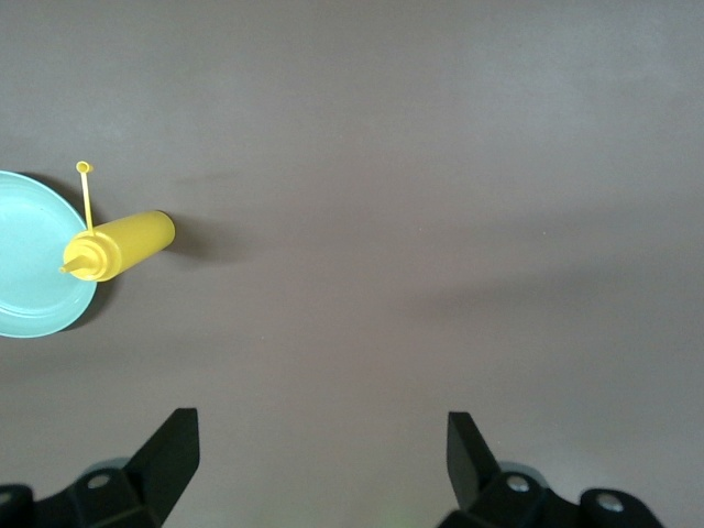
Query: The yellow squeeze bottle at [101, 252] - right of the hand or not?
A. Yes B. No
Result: B.
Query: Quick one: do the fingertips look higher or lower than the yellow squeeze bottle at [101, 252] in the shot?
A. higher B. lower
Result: B.
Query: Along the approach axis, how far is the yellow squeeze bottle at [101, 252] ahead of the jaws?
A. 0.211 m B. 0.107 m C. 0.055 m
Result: A.
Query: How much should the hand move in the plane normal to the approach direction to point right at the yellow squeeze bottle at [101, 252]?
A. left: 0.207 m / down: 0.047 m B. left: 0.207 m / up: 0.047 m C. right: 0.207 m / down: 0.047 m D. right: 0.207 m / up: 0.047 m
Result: B.
